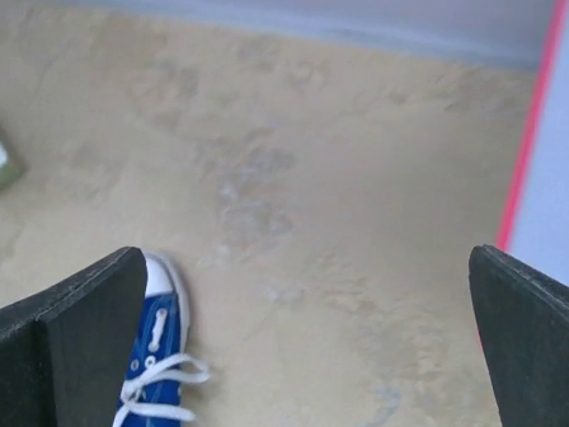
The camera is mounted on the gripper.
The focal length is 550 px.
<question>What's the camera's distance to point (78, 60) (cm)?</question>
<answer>76.3</answer>
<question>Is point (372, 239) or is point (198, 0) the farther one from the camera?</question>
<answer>point (198, 0)</answer>
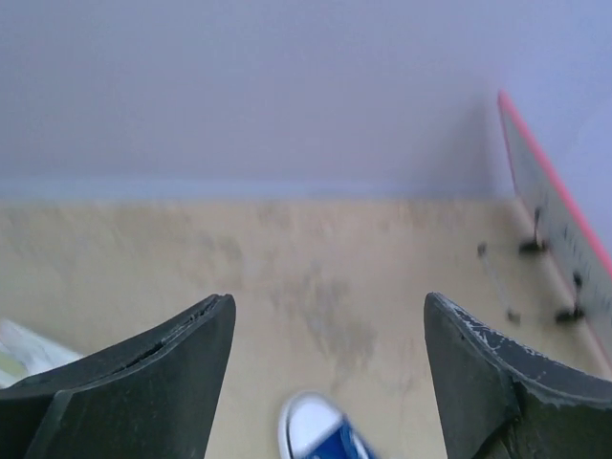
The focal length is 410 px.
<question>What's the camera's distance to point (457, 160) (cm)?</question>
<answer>75.6</answer>
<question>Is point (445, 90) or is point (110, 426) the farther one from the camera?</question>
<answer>point (445, 90)</answer>
